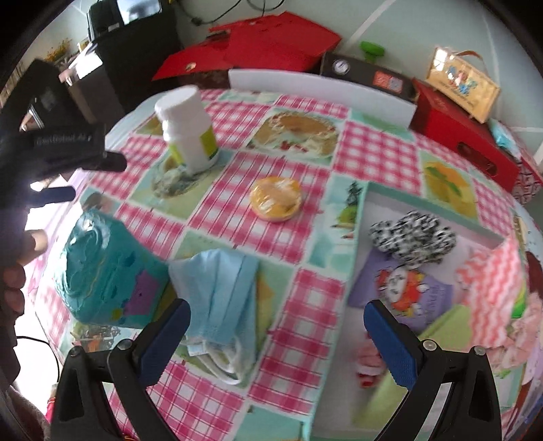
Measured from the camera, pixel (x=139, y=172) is 25.1 cm away.
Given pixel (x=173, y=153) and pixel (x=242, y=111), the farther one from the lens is pixel (x=242, y=111).
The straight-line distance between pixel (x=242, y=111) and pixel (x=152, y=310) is 31.6 cm.
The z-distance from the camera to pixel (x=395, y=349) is 6.9 cm.
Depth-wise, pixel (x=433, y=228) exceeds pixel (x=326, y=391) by 2.2 cm.
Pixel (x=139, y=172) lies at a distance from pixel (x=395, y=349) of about 34.3 cm.
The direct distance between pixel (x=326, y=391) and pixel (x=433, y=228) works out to 16.9 cm.
